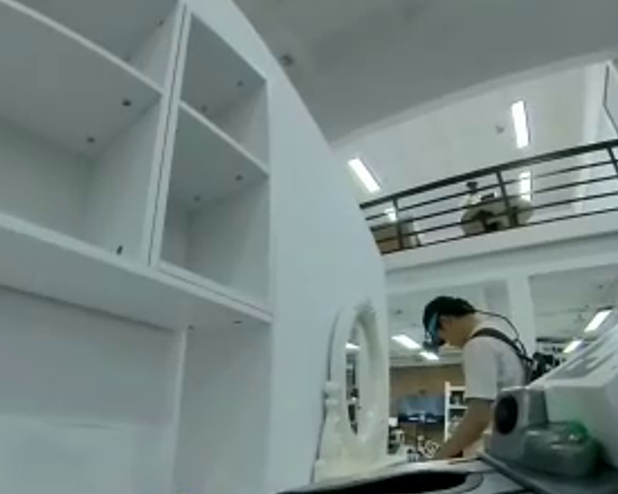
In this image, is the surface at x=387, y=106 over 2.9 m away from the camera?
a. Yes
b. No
a

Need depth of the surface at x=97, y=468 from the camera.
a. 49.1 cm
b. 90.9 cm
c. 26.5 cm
a

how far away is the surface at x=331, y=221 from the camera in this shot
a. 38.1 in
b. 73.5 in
b

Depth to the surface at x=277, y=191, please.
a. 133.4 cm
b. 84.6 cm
b

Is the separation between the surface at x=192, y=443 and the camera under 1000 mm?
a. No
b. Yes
b

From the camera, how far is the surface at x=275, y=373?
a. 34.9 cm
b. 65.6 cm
b

